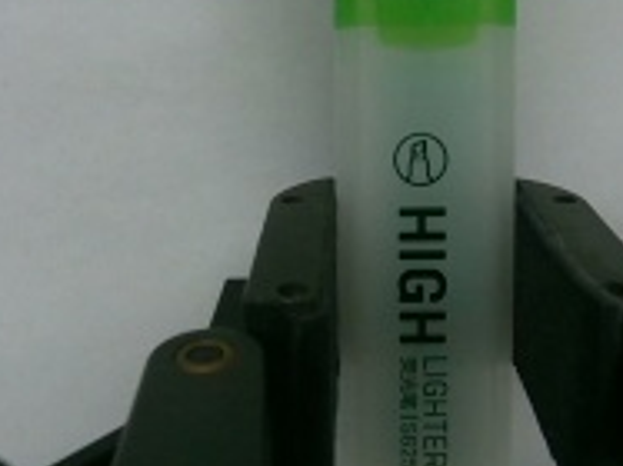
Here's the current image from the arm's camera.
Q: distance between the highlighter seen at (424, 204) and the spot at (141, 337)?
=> A straight line from the highlighter seen at (424, 204) to the spot at (141, 337) would be 6.7 centimeters long.
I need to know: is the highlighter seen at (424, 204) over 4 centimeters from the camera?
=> yes
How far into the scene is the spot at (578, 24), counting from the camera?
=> The z-distance from the camera to the spot at (578, 24) is 12.9 centimeters.
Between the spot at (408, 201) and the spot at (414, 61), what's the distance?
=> The straight-line distance between the spot at (408, 201) and the spot at (414, 61) is 1.7 centimeters.
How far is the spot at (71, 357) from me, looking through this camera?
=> Looking through the camera, the spot at (71, 357) is about 13.4 centimeters away.
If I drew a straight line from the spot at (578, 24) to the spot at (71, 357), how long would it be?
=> The straight-line distance between the spot at (578, 24) and the spot at (71, 357) is 11.1 centimeters.
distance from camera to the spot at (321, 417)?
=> Along the camera's viewing axis, the spot at (321, 417) is 7.7 centimeters out.
